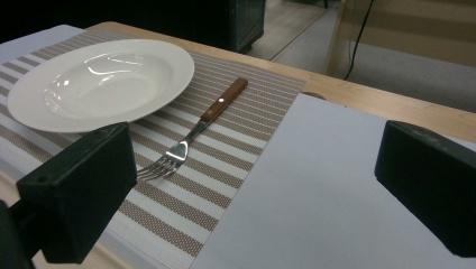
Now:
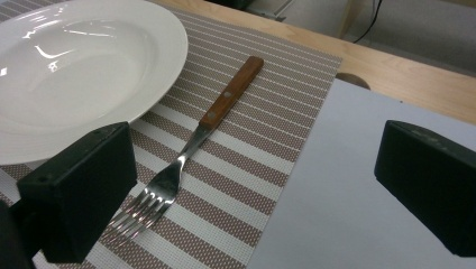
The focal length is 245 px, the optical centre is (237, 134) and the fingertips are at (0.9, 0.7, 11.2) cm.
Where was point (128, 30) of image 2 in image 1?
[152, 60]
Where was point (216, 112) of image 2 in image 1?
[212, 110]
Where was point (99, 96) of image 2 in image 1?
[129, 101]
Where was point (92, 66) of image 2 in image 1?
[125, 83]
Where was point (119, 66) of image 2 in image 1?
[144, 83]
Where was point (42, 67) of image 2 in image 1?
[90, 81]
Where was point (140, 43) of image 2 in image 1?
[160, 69]
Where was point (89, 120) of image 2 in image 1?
[117, 115]
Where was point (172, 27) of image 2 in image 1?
[183, 58]
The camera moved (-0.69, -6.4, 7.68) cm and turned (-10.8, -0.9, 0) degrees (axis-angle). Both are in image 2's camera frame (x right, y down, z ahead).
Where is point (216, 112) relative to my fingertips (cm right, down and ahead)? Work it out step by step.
In image 1: (212, 110)
Lens distortion: small
Corrected for the turn = (212, 110) rotated by (10.8, 0.9, 0) degrees = (215, 62)
Parallax in y = 62 - 112 = -50 px
Pixels from centre = 62 - 134 = -72 px
Depth = (focal length * move down - pixels from centre * move ahead) / parallax = (245 * (-6.4) - (-72) * 7.68) / (-50) = (-1568 - (-552.96)) / (-50) = -1015.04 / (-50) = 20.3 cm
Right of the camera = (x - centre x) * depth / focal length = (216 - 237) * 20.3 / 245 = -1.7 cm
Down from the camera = (y - centre y) * depth / focal length = (112 - 134) * 20.3 / 245 = -1.8 cm
Offset = (right, down, depth) - fingertips = (-1.7, -1.8, 20.3) - (0.9, 0.7, 11.2) = (-2.6, -2.5, 9.1) cm
Between the fingers? no
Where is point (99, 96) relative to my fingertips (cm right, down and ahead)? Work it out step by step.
In image 1: (129, 101)
Lens distortion: small
Corrected for the turn = (129, 101) rotated by (10.8, 0.9, 0) degrees = (129, 53)
Parallax in y = 53 - 96 = -43 px
Pixels from centre = 53 - 134 = -81 px
Depth = (focal length * move down - pixels from centre * move ahead) / parallax = (245 * (-6.4) - (-81) * 7.68) / (-43) = (-1568 - (-622.08)) / (-43) = -945.92 / (-43) = 22.0 cm
Right of the camera = (x - centre x) * depth / focal length = (99 - 237) * 22.0 / 245 = -12.4 cm
Down from the camera = (y - centre y) * depth / focal length = (96 - 134) * 22.0 / 245 = -3.4 cm
Offset = (right, down, depth) - fingertips = (-12.4, -3.4, 22.0) - (0.9, 0.7, 11.2) = (-13.3, -4.1, 10.8) cm
Between the fingers? no
